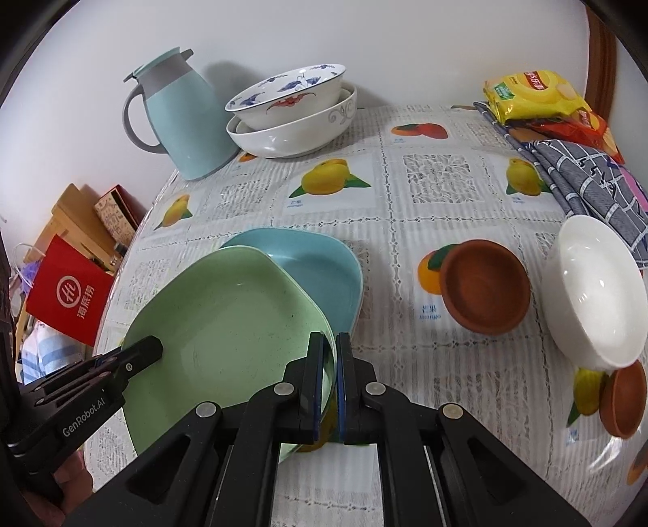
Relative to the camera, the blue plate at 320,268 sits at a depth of 199 mm.
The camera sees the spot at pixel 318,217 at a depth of 245 mm.
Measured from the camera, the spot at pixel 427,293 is 182 mm away.
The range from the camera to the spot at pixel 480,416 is 127 mm.
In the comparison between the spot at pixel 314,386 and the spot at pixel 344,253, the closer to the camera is the spot at pixel 314,386.
